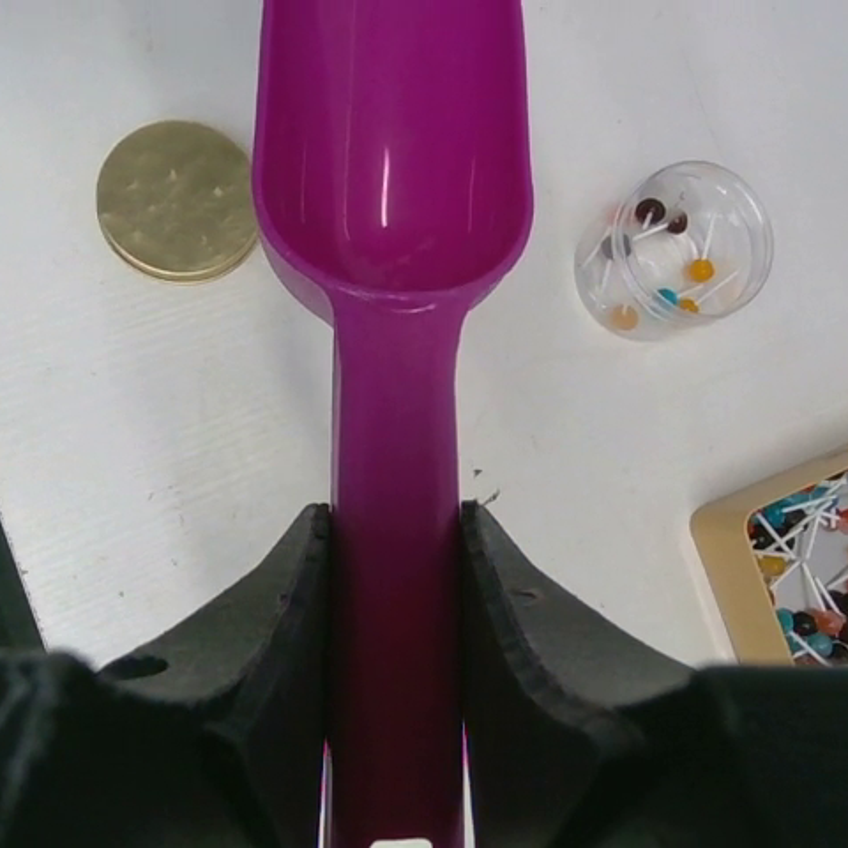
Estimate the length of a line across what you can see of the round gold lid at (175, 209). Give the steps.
Physical size ≈ 8.3 cm
Endpoints: (166, 123), (184, 281)
Size in the image = √((184 - 166)² + (281 - 123)²) = 159 px
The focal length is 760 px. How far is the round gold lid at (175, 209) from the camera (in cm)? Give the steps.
Depth = focal length × physical size / size in the image = 760 × 8.3 / 159 = 39.7 cm
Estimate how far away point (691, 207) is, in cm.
41.4
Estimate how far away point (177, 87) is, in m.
0.401
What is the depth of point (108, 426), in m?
0.378
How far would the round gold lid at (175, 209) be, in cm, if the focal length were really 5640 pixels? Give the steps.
Depth = focal length × physical size / size in the image = 5640 × 8.3 / 159 = 294.4 cm
